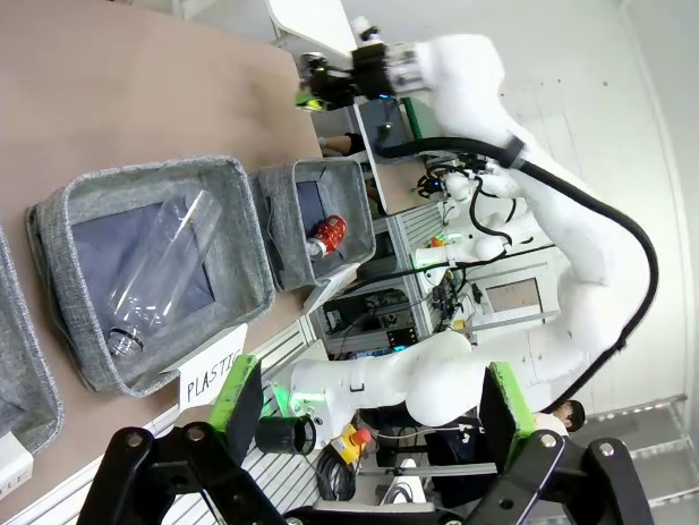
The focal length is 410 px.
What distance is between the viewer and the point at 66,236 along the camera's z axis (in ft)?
0.956

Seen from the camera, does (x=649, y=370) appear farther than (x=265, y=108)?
Yes

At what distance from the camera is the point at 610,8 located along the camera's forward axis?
2.170 m

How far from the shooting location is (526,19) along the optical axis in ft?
8.008

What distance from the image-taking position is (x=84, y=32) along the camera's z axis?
1.342 feet

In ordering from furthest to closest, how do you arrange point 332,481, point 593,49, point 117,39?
point 593,49 > point 332,481 > point 117,39

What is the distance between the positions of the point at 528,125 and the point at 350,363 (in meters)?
2.580

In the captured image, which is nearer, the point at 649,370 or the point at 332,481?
the point at 332,481

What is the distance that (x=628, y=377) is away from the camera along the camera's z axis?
2.727 meters

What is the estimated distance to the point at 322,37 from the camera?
118.9 cm

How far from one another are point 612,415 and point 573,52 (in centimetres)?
297.0

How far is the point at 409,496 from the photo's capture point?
2.323 feet

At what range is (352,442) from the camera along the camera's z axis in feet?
2.474

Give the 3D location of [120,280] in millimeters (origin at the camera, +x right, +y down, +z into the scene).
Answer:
(-266, 20, 428)

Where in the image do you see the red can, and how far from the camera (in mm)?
(327,230), 738 mm

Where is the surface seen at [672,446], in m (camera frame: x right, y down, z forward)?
(2.494, 1.384, 2.219)

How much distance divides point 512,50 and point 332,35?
193.2 cm

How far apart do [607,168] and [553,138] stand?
45.7 cm
